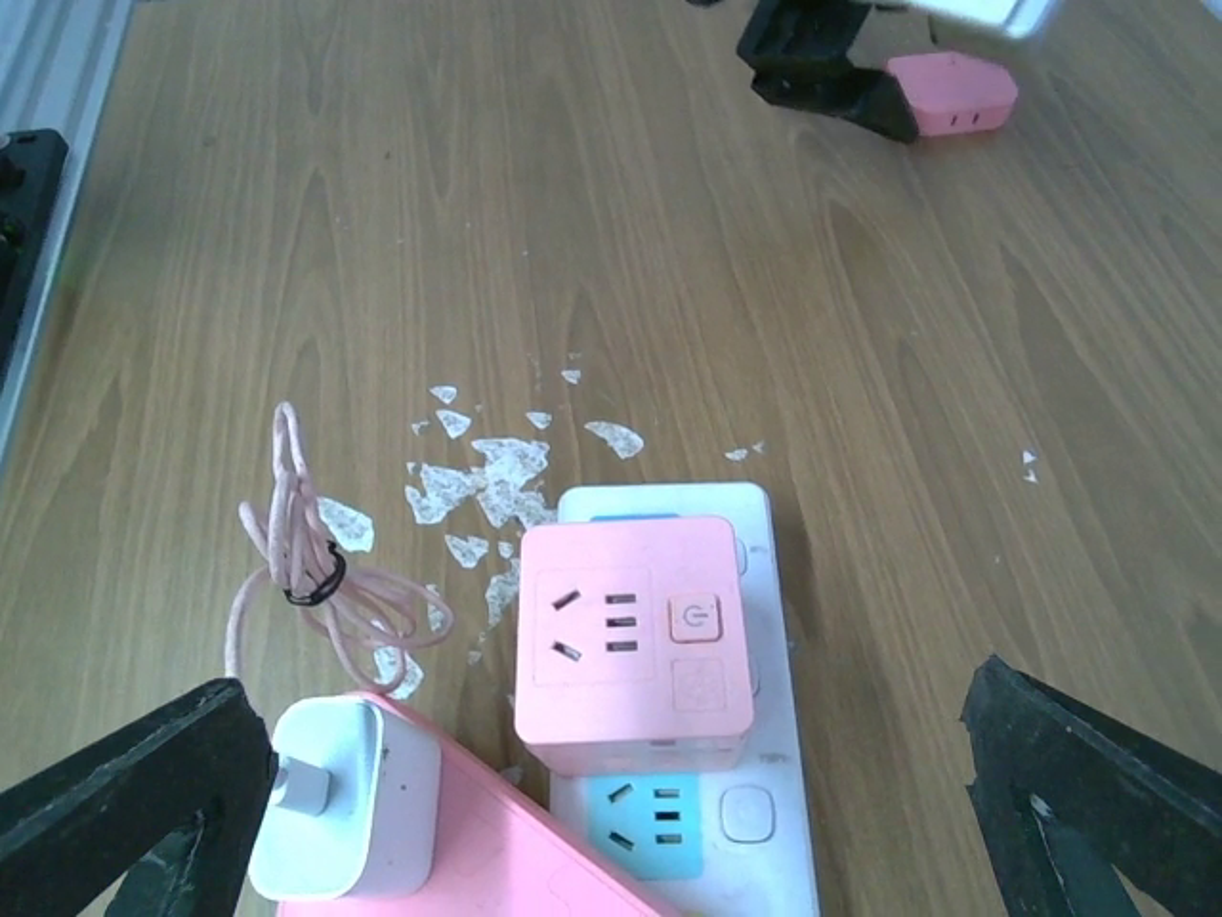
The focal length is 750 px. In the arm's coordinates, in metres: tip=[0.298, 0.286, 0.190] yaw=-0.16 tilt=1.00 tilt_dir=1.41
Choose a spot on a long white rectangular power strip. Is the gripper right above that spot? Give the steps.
Long white rectangular power strip: pixel (718, 841)
Spot straight below the gripper: (620, 829)
Offset right in the picture ~ 0.029 m
Offset up in the picture ~ -0.004 m
Picture right, in the arm's axes = (cos(yaw), sin(yaw)) = (cos(-0.16), sin(-0.16)) = (0.987, -0.159)
Picture up, in the arm's axes = (-sin(yaw), cos(yaw)) = (0.159, 0.987)
Move = offset right * picture right + offset up * picture up = 0.029 * (0.987, -0.159) + (-0.004) * (0.159, 0.987) = (0.028, -0.009) m
Goal = tip + move = (0.298, 0.286) + (0.028, -0.009) = (0.326, 0.277) m
Distance to move = sqrt(0.028**2 + (-0.009)**2) = 0.029 m
Lined up (within 0.02 m)? 0.029 >= 0.02, so no
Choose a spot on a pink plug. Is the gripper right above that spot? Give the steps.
Pink plug: pixel (957, 94)
Spot straight below the gripper: (620, 829)
Offset right in the picture ~ 0.191 m
Offset up in the picture ~ 0.366 m
Picture right, in the arm's axes = (cos(yaw), sin(yaw)) = (cos(-0.16), sin(-0.16)) = (0.987, -0.159)
Picture up, in the arm's axes = (-sin(yaw), cos(yaw)) = (0.159, 0.987)
Move = offset right * picture right + offset up * picture up = 0.191 * (0.987, -0.159) + 0.366 * (0.159, 0.987) = (0.247, 0.331) m
Goal = tip + move = (0.298, 0.286) + (0.247, 0.331) = (0.545, 0.617) m
Distance to move = sqrt(0.247**2 + 0.331**2) = 0.413 m
Lined up (within 0.02 m)? 0.413 >= 0.02, so no
